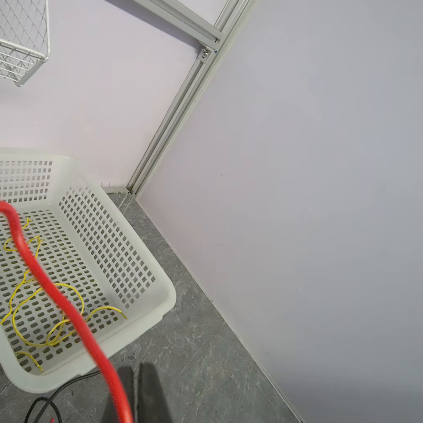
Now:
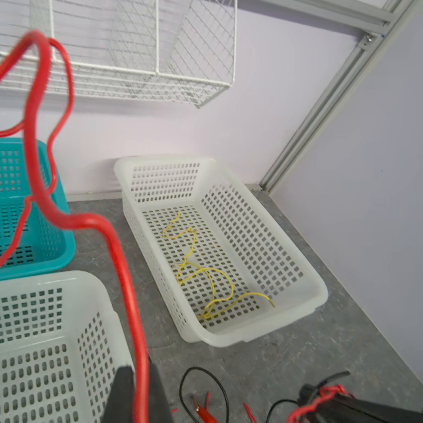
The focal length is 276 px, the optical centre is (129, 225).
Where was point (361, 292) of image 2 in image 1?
[212, 286]
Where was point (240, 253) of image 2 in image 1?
[99, 261]
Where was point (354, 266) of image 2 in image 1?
[205, 262]
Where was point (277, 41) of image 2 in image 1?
[124, 35]
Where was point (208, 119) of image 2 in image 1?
[59, 112]
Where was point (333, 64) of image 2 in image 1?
[179, 72]
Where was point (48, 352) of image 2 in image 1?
out of view
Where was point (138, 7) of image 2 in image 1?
out of view
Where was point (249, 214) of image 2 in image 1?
[105, 218]
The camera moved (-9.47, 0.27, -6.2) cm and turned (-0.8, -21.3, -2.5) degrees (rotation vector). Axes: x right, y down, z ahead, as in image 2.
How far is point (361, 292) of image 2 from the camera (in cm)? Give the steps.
In image 1: (212, 286)
Lens distortion: small, but non-square pixels can throw off triangulation
Estimated depth ≈ 62.3 cm
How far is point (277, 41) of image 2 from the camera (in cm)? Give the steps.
In image 1: (124, 35)
Lens distortion: small, but non-square pixels can throw off triangulation
Estimated depth ≈ 51.4 cm
